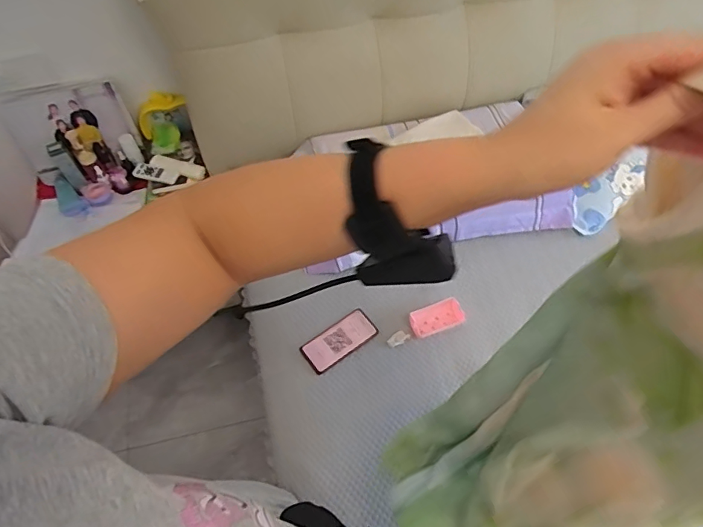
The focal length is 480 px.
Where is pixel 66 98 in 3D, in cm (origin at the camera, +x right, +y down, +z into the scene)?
(-65.4, -37.9, 110.6)

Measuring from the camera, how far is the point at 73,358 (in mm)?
247

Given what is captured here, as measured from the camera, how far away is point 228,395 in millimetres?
1537

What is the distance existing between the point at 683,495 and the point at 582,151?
16.82 inches

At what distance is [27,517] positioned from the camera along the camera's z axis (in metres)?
0.206

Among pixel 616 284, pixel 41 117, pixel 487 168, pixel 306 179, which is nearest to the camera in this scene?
pixel 487 168

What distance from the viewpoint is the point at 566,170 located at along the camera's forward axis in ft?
0.875

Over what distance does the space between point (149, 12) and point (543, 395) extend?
36.88 inches

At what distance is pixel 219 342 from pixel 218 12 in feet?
3.115

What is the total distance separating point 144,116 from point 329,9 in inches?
21.10

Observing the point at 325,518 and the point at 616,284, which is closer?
the point at 616,284

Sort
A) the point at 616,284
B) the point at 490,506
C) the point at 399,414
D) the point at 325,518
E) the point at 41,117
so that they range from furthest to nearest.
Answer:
the point at 41,117, the point at 399,414, the point at 490,506, the point at 325,518, the point at 616,284

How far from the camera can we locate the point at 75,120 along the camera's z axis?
1.137 metres

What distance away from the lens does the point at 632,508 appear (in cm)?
53.4

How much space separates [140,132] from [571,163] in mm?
1224

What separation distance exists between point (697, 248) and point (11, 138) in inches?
53.13

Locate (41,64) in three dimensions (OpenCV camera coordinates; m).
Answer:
(-0.669, -0.430, 1.043)

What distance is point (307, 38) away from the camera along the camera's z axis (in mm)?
1063

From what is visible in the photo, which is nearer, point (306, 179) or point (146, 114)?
point (306, 179)

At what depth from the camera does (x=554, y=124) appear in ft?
0.851

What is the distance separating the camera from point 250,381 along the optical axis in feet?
5.032

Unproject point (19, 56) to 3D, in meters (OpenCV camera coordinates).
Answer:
(-0.705, -0.440, 1.024)

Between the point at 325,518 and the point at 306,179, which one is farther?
the point at 325,518
